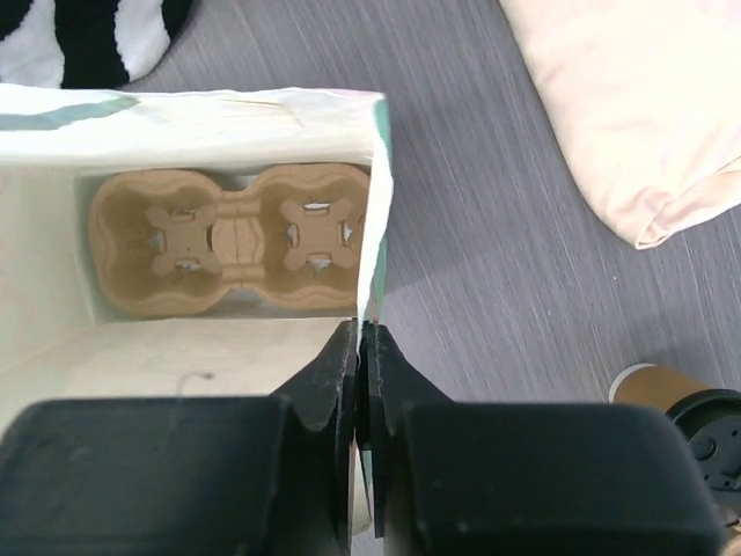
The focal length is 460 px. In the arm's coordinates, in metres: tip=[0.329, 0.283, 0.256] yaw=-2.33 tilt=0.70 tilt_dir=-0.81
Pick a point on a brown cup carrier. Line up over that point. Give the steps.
Brown cup carrier: pixel (178, 242)
Where the gripper would land: (356, 256)
Gap right in the image: about -0.136 m
Gap up in the image: about 0.010 m
Image right, in the arm's axes = (cos(yaw), sin(yaw)) = (cos(-2.33), sin(-2.33)) = (-0.688, -0.725)
Image up, in the arm's axes = (-sin(yaw), cos(yaw)) = (0.725, -0.688)
Move = gap right * image right + gap up * image up = -0.136 * (-0.688, -0.725) + 0.010 * (0.725, -0.688) = (0.101, 0.092) m
Target = tip + move = (0.329, 0.283) + (0.101, 0.092) = (0.430, 0.375) m
Distance to move = sqrt(0.101^2 + 0.092^2) = 0.137 m
Lined up to begin with (within 0.02 m)? 0.137 >= 0.02, so no
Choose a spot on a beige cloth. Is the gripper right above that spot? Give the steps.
Beige cloth: pixel (637, 78)
Where the gripper would land: (356, 256)
Gap right in the image: about 0.210 m
Gap up in the image: about 0.135 m
Image right, in the arm's axes = (cos(yaw), sin(yaw)) = (cos(-2.33), sin(-2.33)) = (-0.688, -0.725)
Image up, in the arm's axes = (-sin(yaw), cos(yaw)) = (0.725, -0.688)
Move = gap right * image right + gap up * image up = 0.210 * (-0.688, -0.725) + 0.135 * (0.725, -0.688) = (-0.047, -0.245) m
Target = tip + move = (0.329, 0.283) + (-0.047, -0.245) = (0.282, 0.038) m
Distance to move = sqrt((-0.047)^2 + (-0.245)^2) = 0.249 m
Lined up (within 0.02 m)? 0.249 >= 0.02, so no
